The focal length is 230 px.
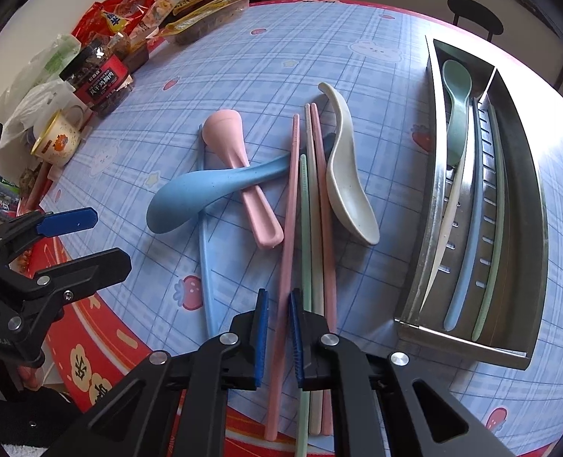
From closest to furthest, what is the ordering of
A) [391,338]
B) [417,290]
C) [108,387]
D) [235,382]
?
[235,382] < [417,290] < [391,338] < [108,387]

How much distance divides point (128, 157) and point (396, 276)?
28.4 cm

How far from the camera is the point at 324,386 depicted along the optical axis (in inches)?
2.39

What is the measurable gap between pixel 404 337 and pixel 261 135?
169 mm

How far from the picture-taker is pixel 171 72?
270 mm

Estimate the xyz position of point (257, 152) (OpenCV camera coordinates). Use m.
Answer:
(-0.019, -0.059, 0.170)

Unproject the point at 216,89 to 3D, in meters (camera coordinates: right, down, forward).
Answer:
(-0.072, -0.156, 0.216)

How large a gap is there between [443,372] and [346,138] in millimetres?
161

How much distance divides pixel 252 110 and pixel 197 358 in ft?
0.65

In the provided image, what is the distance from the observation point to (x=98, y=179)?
22.0 centimetres

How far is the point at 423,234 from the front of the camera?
4.49 inches

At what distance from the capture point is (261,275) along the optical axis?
0.14m

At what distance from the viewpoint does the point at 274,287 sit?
134 mm

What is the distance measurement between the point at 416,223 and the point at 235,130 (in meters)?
0.14

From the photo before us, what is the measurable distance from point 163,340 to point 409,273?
0.557ft

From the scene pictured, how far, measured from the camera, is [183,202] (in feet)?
0.44

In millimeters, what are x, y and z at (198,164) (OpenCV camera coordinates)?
(-69, -53, 178)

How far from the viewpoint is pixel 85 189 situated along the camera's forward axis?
0.22 m

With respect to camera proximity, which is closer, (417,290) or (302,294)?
(417,290)

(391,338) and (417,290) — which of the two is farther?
(391,338)

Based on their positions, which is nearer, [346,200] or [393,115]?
[346,200]

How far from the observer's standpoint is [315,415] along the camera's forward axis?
9.4 cm

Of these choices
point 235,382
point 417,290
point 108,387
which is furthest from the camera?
point 108,387
